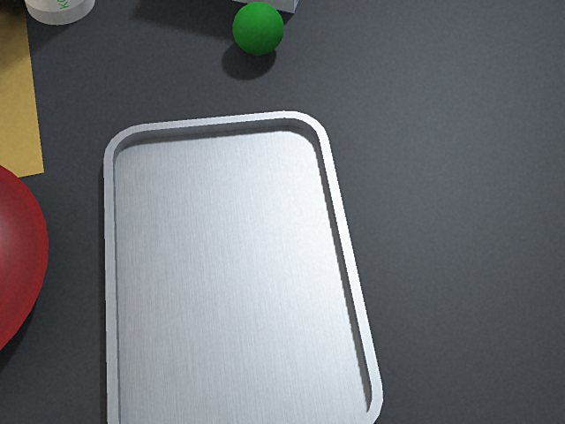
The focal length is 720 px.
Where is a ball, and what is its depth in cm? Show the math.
Pixel: (258, 28)
Edge pixels: (233, 28), (283, 28)
Span in pixels = 283 - 233 = 50 px
Actual span ≈ 4.1 cm
Distance = focal length · actual span / span in pixels = 720 · 4.1 / 50 = 59.0 cm
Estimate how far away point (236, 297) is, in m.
0.490
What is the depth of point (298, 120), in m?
0.562
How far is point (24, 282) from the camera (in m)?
0.479
